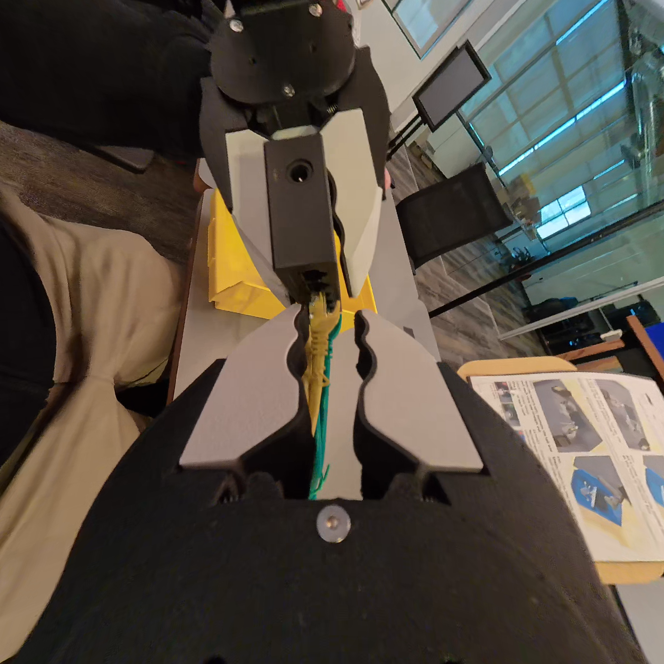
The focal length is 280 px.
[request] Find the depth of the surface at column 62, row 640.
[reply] about 4.0 centimetres
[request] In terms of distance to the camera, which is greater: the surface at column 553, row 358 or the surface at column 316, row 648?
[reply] the surface at column 553, row 358
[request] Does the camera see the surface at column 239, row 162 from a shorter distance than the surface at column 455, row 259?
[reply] yes
